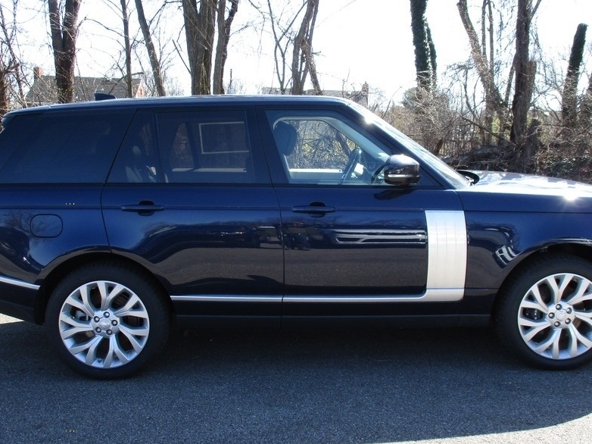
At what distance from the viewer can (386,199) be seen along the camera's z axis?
3777 millimetres

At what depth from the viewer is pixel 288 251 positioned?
12.4ft

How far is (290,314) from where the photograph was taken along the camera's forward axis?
3884 mm

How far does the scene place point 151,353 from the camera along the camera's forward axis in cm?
389

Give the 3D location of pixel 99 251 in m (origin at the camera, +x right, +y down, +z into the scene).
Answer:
(-1.30, 0.20, 3.87)

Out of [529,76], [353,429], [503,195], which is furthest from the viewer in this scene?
[529,76]

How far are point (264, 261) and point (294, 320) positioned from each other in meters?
0.46

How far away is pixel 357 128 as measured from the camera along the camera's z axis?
13.0 ft

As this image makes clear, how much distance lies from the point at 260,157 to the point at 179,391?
1.61 m

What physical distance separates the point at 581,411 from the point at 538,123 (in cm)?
1139

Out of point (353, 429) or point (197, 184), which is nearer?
point (353, 429)

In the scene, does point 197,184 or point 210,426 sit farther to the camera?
point 197,184

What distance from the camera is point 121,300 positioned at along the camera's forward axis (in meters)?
3.91

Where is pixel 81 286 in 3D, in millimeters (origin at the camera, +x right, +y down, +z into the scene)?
(-1422, 430, 3876)

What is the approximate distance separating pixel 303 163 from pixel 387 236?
2.57 feet

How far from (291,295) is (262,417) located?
824 mm

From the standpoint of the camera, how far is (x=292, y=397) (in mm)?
3603

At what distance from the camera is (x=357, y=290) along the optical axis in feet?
12.5

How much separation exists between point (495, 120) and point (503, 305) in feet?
38.2

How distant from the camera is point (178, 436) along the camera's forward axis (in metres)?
3.16

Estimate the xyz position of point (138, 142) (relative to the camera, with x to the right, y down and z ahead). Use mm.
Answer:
(-1078, -548, 4022)

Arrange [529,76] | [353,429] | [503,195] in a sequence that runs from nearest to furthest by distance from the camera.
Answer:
1. [353,429]
2. [503,195]
3. [529,76]

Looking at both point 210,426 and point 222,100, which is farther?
point 222,100
